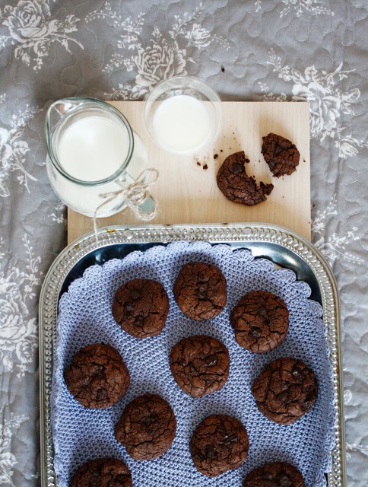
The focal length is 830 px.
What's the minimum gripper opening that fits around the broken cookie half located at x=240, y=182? 2 inches
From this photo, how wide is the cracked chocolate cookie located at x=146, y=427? 3 inches
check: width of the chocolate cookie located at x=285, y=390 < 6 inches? Yes
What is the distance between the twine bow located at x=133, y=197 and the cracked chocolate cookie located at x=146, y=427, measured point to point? 9 inches
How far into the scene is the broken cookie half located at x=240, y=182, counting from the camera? 35 inches
